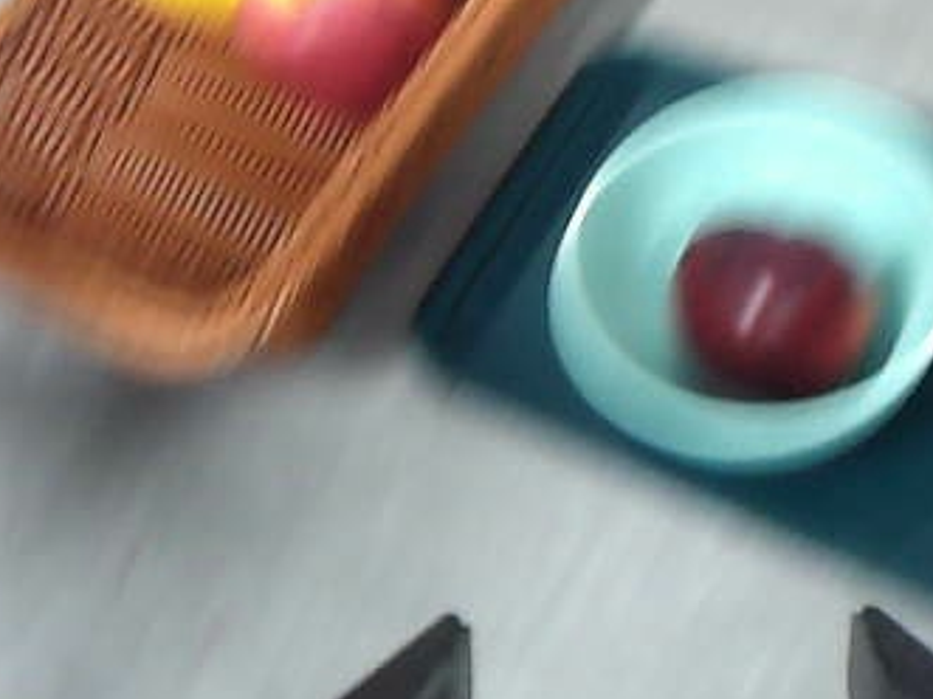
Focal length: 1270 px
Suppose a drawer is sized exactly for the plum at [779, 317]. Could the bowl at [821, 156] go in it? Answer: No
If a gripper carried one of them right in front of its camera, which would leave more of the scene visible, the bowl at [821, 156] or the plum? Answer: The plum
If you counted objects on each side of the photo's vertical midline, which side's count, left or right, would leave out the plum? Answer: Left
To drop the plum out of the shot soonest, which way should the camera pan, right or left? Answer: Left
